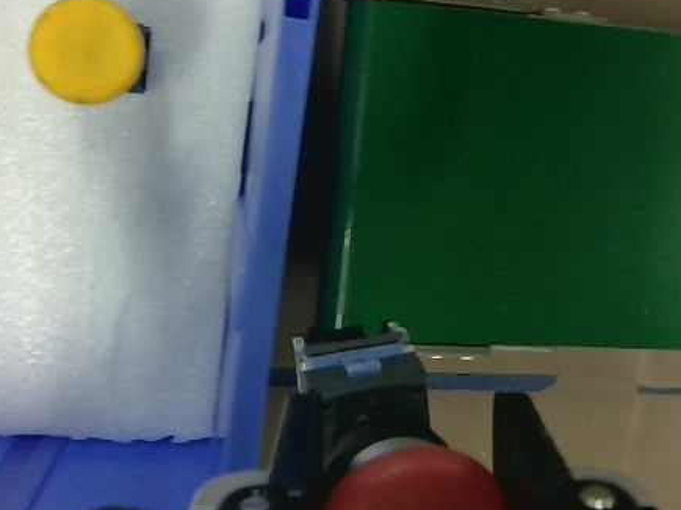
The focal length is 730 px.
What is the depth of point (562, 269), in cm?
33.3
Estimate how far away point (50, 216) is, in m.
0.330
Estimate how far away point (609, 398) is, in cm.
42.8
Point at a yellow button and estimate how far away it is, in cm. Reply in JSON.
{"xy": [85, 47], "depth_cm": 25.5}
